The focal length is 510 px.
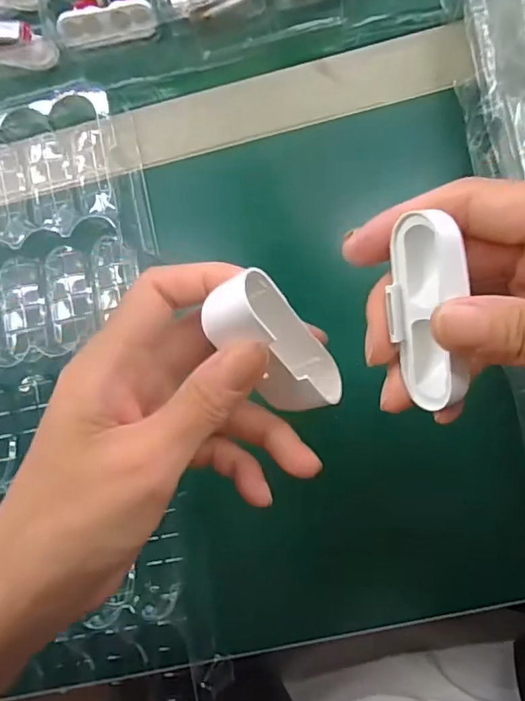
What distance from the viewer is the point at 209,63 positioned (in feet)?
1.066

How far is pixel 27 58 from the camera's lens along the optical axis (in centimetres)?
33.4

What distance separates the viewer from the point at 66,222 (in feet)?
1.054

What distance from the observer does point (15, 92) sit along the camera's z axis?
34.0 cm

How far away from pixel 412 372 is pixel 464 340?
3.2 cm

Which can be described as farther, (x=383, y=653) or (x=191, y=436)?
(x=383, y=653)

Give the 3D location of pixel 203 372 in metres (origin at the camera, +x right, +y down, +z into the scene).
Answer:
(-0.021, 0.008, 0.184)

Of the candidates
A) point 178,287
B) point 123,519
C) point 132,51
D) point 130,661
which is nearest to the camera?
point 123,519

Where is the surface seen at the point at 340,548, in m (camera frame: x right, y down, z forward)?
(0.050, 0.127, 0.327)

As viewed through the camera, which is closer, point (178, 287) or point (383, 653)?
point (178, 287)

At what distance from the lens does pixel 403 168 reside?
13.33 inches

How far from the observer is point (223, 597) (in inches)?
12.03

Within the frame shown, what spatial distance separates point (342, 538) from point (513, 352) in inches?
8.46

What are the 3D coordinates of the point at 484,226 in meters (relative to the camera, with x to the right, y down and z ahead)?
(0.073, -0.041, 0.165)

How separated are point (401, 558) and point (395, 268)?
219mm

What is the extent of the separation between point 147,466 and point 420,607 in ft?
0.761

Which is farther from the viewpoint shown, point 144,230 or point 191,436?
point 144,230

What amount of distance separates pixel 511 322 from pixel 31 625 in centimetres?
18.2

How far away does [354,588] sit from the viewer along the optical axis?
321 millimetres

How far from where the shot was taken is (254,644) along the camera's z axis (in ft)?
1.000

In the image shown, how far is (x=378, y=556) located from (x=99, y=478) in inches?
8.86

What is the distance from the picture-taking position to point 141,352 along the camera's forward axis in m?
0.188

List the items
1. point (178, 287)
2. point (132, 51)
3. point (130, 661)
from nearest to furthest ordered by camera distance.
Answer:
point (178, 287), point (130, 661), point (132, 51)
